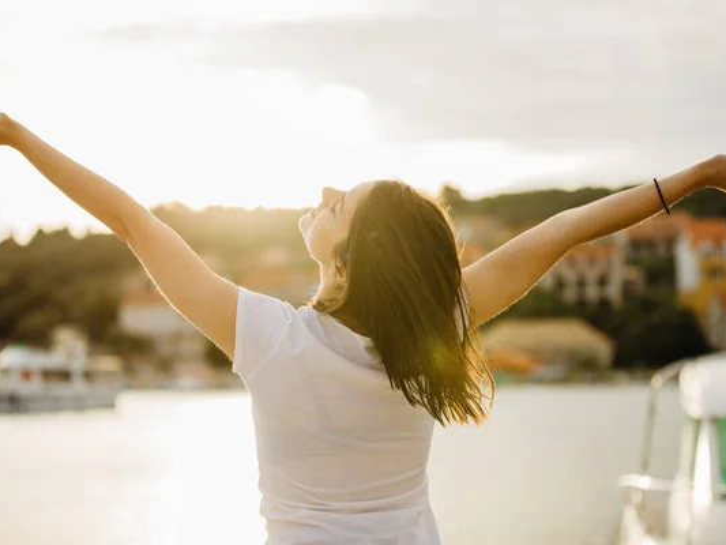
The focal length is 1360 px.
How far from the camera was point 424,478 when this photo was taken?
195 cm

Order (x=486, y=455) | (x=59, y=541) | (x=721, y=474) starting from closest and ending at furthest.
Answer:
(x=721, y=474)
(x=59, y=541)
(x=486, y=455)

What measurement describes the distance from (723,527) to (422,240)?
7.08m

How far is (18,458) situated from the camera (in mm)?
51525

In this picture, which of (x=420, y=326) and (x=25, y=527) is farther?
(x=25, y=527)

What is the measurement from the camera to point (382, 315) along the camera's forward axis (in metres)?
1.87

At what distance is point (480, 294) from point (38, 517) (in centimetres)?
3290

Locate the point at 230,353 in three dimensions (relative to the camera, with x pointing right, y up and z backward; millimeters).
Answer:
(-181, -111, -1858)

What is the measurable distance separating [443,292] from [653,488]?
818 cm

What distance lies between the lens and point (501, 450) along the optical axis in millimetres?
55034

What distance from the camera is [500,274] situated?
2.03 meters

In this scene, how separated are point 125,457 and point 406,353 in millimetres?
52910

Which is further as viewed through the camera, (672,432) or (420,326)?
(672,432)

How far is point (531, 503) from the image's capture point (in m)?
34.5

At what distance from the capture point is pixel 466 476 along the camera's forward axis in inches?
1735

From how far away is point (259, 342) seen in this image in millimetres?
1811

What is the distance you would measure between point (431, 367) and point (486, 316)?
22cm

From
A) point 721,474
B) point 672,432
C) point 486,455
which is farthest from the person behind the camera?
point 672,432

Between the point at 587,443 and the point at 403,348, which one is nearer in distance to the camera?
the point at 403,348

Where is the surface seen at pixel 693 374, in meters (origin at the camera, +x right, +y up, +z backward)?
(2.34, -0.72, -9.59)

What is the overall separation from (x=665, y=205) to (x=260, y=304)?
684 mm

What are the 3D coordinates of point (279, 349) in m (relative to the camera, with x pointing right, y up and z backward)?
(-0.11, -0.10, -1.81)

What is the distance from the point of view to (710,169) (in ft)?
6.84
